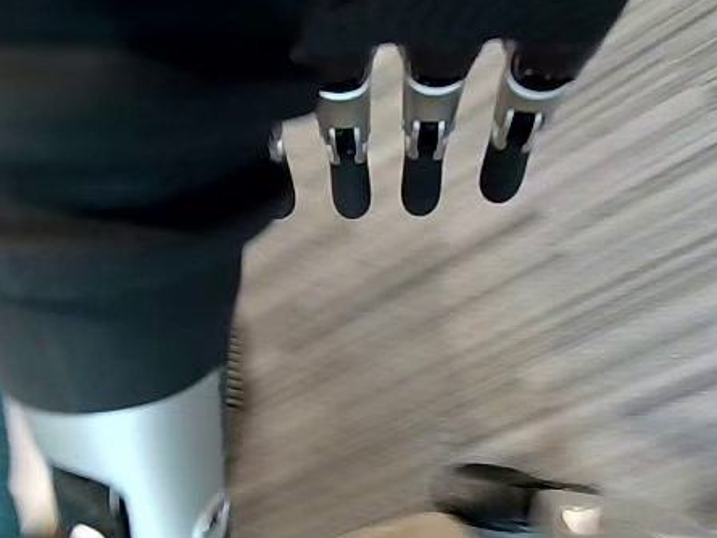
From the viewpoint of this photo, the spot at pixel (57, 361) is 61 millimetres away.
From the viewpoint of this photo, the spot at pixel (424, 382) is 668 millimetres away.
From the viewpoint of this photo, the spot at pixel (476, 414) is 628 millimetres away.
From the viewpoint of this photo, the spot at pixel (606, 57) is 736 millimetres away.
